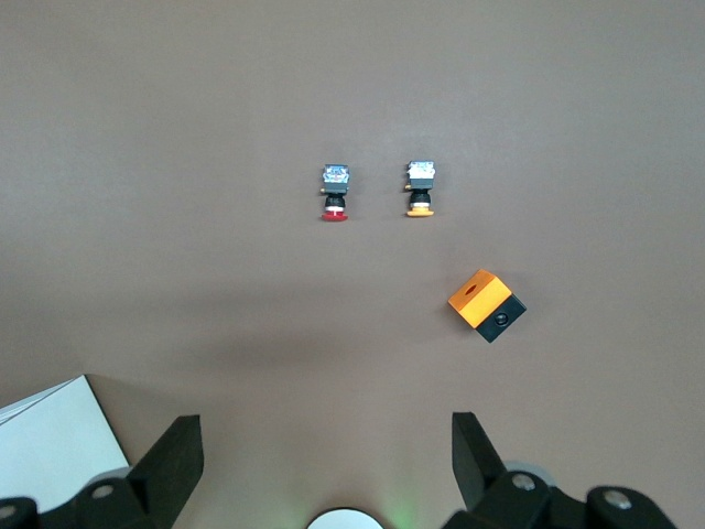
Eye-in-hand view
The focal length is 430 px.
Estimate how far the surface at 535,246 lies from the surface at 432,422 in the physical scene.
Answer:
32.5 cm
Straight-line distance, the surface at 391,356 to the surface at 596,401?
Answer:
34.2 cm
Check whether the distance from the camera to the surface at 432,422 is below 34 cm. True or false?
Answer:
false
